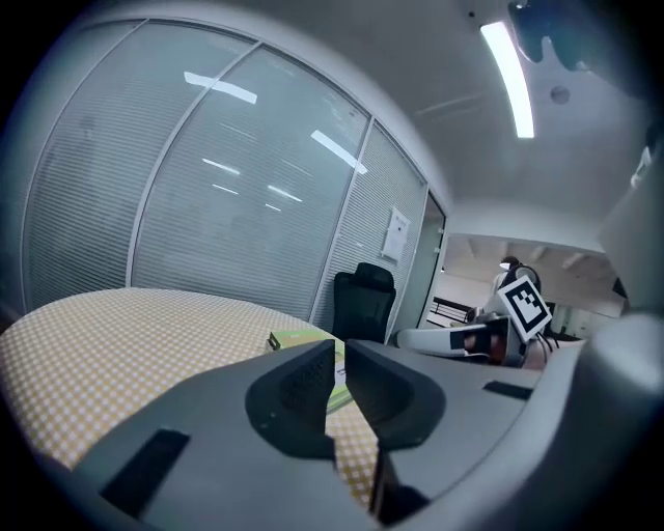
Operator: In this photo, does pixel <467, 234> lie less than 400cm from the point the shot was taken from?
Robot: Yes
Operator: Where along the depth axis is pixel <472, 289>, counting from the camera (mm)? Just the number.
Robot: 2575
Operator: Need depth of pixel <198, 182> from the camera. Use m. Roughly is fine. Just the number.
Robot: 0.56
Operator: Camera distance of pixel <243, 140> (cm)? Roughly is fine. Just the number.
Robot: 63
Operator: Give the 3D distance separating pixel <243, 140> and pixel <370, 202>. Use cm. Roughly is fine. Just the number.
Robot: 97
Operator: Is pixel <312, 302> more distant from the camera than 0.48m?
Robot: Yes
